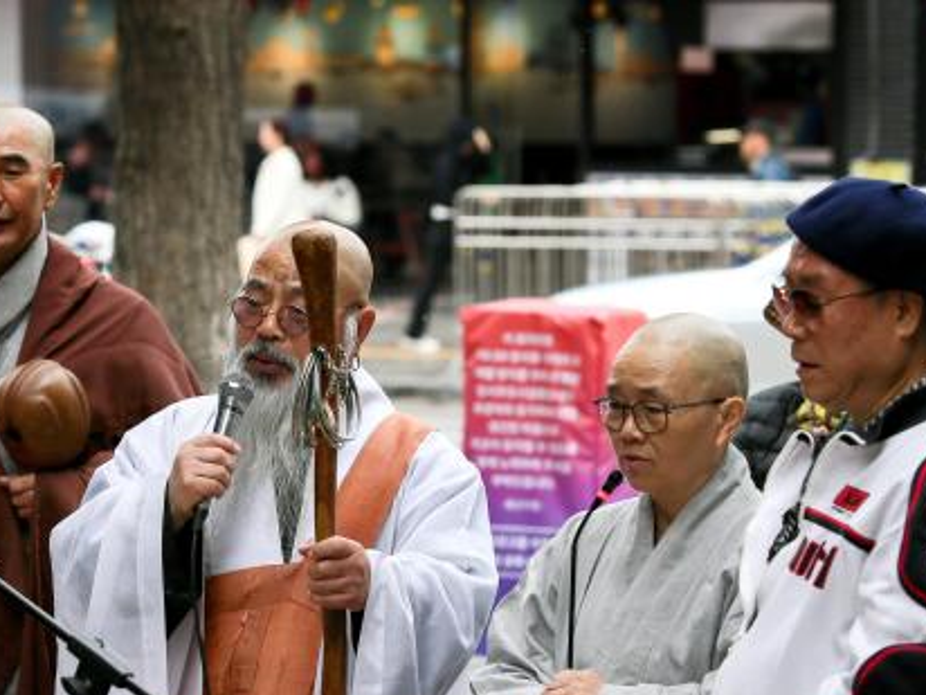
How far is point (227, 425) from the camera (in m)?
4.633
